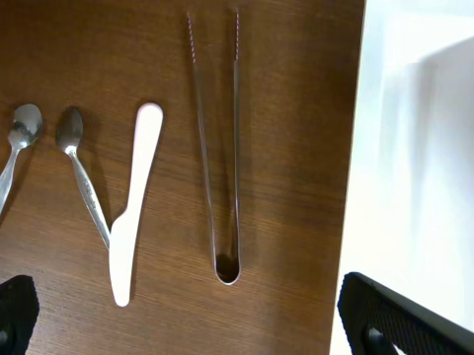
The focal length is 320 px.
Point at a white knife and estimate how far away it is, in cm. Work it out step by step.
Location: (124, 227)
Endpoints: (114, 295), (150, 103)
Span in the image = sqrt((150 - 114)**2 + (295 - 103)**2) = 195 px
Real span ~ 17.0 cm
Distance = focal length * real span / span in the image = 320 * 17.0 / 195 = 27.9 cm
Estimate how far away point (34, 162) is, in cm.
28.6
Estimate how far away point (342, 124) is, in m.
0.268
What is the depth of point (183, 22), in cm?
28.1
